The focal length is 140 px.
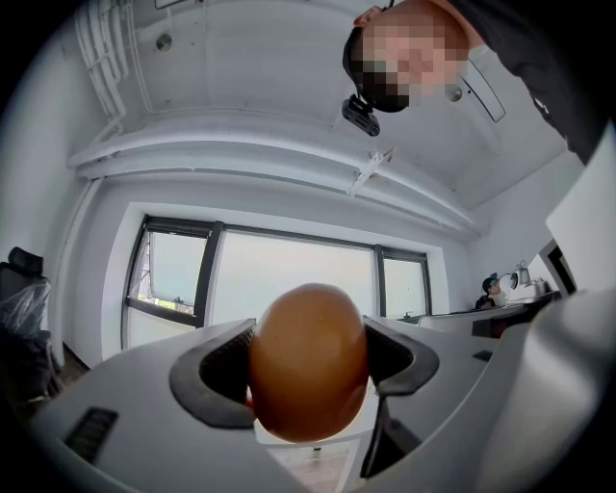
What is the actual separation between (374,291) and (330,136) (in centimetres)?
148.7

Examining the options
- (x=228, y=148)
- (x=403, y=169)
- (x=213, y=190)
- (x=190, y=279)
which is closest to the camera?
(x=228, y=148)

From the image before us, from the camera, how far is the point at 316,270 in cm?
140.4

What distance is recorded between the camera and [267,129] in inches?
25.77

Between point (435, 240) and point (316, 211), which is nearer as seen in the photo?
point (316, 211)

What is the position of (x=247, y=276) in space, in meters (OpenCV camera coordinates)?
(-0.541, 0.262, 1.223)

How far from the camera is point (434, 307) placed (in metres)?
1.475

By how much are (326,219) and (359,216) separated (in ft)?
1.108

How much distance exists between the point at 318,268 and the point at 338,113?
1.631 m

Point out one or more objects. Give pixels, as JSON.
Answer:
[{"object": "round orange food", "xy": [308, 361]}]

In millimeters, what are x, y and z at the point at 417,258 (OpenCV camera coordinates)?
(1451, 149, 1685)

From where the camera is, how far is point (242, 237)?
1307 mm

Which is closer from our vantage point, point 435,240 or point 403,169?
point 403,169

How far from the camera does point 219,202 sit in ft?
3.268

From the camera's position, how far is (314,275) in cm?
138.2

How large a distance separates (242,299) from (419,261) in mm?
2182

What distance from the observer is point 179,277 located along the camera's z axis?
3.740ft

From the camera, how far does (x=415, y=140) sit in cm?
118.5
